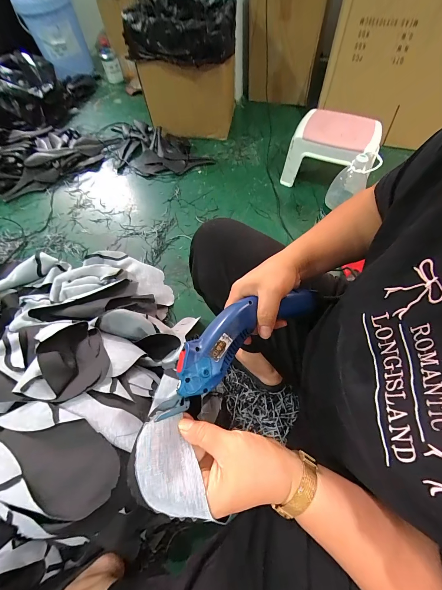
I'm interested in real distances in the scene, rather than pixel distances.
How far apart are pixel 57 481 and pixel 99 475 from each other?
0.223ft

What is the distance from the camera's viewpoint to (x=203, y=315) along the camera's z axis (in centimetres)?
84.1

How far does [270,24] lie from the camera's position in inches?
47.44

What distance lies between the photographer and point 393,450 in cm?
20.6

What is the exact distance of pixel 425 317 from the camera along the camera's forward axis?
0.221 m

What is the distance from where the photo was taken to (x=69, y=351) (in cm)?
61.6

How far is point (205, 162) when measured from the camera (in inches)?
46.99

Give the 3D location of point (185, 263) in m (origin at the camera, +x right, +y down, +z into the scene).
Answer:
(-0.128, -0.114, 0.955)

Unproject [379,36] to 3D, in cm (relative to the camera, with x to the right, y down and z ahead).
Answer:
(60.1, -98.0, 100.6)

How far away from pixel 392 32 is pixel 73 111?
144.9 cm

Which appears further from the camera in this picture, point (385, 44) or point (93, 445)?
point (385, 44)

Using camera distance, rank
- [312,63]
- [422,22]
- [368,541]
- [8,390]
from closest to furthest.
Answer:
[368,541], [8,390], [422,22], [312,63]

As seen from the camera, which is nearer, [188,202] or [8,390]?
[8,390]

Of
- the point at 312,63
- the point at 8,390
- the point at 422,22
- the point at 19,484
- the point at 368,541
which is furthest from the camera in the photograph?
the point at 312,63

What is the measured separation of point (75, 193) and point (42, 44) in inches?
31.95

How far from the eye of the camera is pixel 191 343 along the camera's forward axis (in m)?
0.284

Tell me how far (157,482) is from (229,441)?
0.231ft

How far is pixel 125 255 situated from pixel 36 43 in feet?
3.925

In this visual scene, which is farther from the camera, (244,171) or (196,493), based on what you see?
(244,171)

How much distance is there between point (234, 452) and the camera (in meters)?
0.238

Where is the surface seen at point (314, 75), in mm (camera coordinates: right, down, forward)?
(467, -1091, 1319)

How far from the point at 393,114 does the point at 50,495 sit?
5.253 ft

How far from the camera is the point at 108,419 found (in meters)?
0.511
